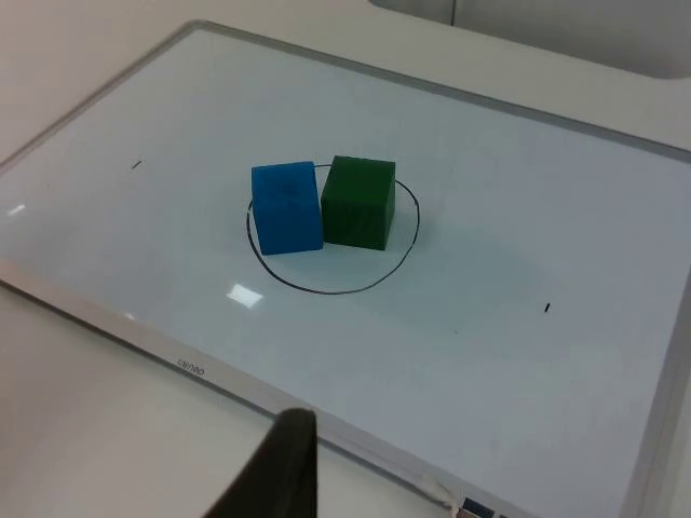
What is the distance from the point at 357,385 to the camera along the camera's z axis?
43.6 cm

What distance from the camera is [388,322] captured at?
1.541ft

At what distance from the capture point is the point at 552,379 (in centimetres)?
43.5

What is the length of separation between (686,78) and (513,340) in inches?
16.70

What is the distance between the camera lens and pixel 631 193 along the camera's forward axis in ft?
1.801

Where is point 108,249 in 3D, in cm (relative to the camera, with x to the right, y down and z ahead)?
(-18.8, -2.2, 52.7)

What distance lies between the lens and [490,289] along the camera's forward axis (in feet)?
1.595

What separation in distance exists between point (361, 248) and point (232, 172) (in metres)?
0.150

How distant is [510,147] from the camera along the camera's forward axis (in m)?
0.594

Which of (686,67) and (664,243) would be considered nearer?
(664,243)

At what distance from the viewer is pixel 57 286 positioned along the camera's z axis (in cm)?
50.4

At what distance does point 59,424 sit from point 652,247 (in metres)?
0.443

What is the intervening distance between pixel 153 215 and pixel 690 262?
424 millimetres

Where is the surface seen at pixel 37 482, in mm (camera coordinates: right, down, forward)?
(-186, 124, 402)

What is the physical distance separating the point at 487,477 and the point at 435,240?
19.6 cm

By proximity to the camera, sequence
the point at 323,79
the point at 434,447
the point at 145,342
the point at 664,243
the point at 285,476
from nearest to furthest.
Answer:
the point at 285,476, the point at 434,447, the point at 145,342, the point at 664,243, the point at 323,79

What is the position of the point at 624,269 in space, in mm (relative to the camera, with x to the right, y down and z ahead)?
(209, -6, 495)

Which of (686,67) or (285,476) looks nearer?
(285,476)

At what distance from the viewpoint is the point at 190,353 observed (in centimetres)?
45.9

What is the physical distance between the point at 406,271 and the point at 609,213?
17.6cm

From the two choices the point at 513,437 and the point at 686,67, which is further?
the point at 686,67

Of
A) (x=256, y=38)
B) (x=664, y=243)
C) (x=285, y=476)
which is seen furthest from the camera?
(x=256, y=38)

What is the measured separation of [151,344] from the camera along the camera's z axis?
46.6cm
